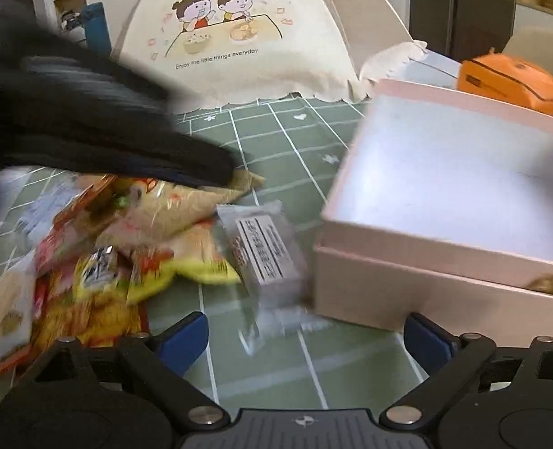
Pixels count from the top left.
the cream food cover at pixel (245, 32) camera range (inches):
16.0
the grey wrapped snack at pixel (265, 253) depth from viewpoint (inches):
7.9
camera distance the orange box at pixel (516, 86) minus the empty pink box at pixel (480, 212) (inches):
2.3
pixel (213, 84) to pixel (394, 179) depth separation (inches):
6.4
